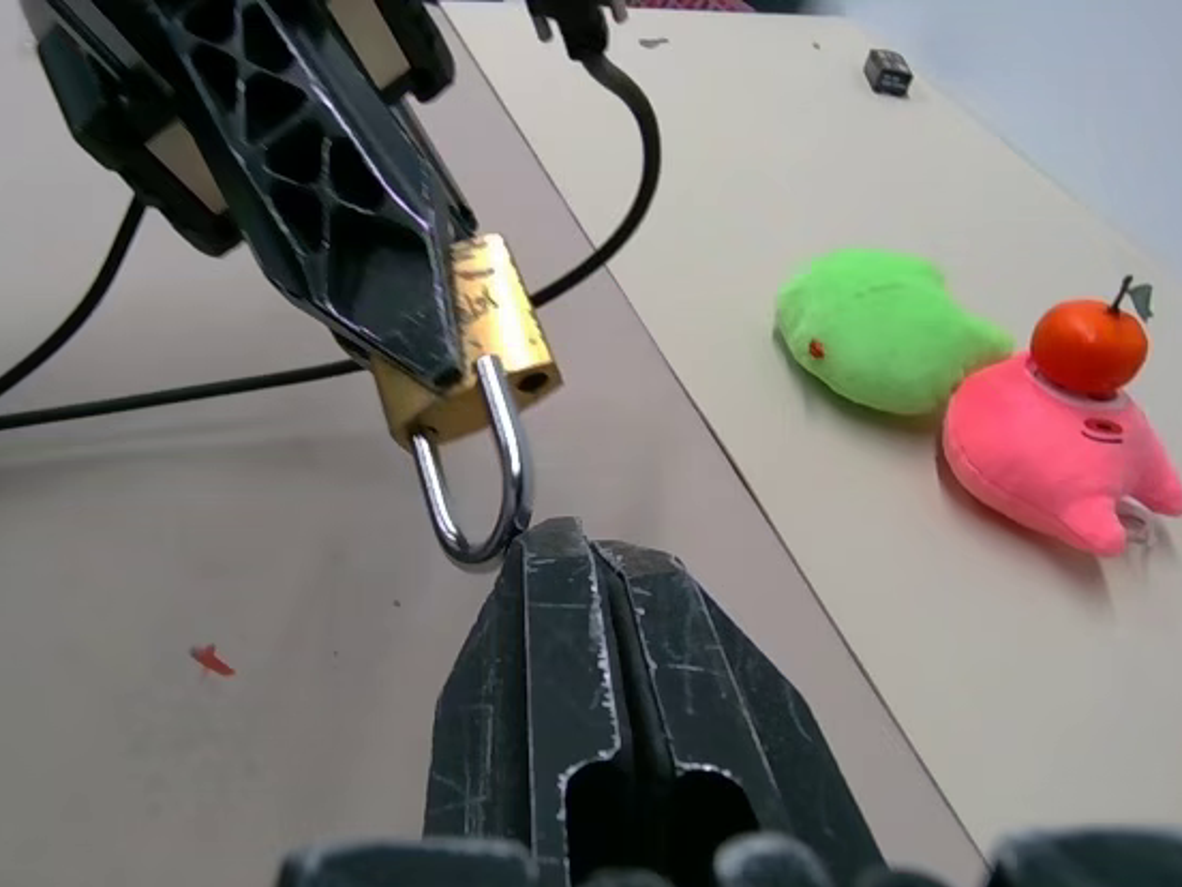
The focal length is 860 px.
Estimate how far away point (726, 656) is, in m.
0.071
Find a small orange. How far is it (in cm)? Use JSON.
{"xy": [1093, 346], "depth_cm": 33.7}
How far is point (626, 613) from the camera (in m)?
0.076
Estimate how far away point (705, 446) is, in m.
0.364
